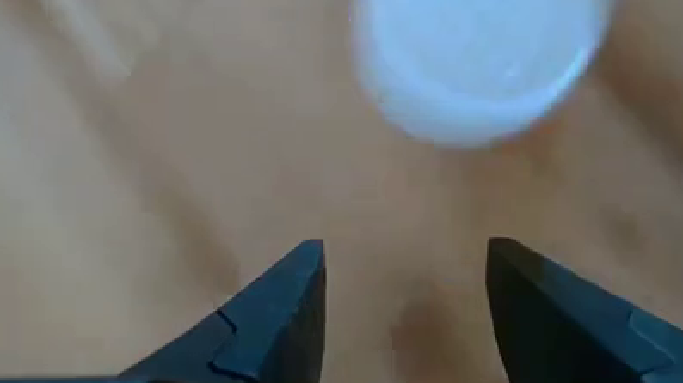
> Check whether the distance from the camera to the point at 448,170 is below 0.08 m. Write 1 for yes and 0 for no.
0
> Check whether the distance from the camera to the light wooden table at 24,114 is below 0.08 m. Write 1 for yes and 0 for no.
0
> Check whether the distance from the camera to the point at 276,275 is below 0.16 m. Write 1 for yes and 0 for no.
1
> Check whether the distance from the camera to the point at 644,81 is below 0.05 m. Write 1 for yes and 0 for no.
0
